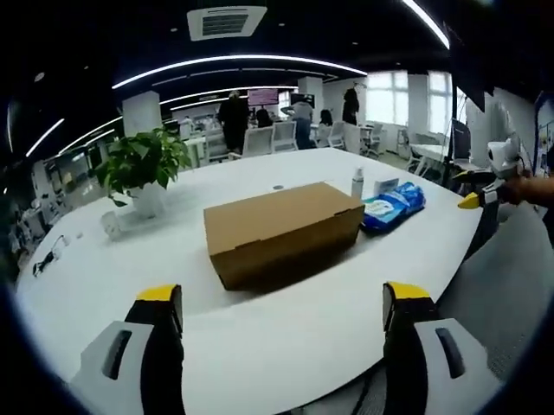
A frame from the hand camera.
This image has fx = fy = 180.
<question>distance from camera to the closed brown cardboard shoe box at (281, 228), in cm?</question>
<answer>29 centimeters.</answer>
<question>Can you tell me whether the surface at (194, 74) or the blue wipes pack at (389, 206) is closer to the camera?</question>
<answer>The blue wipes pack at (389, 206).</answer>
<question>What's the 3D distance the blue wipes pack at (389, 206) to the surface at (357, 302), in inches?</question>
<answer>12 inches.</answer>
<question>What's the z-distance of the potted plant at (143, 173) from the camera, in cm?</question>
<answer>42 centimeters.</answer>
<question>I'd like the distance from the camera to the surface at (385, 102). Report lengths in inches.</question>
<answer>167 inches.</answer>
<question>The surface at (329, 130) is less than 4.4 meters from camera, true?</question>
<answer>Yes.</answer>
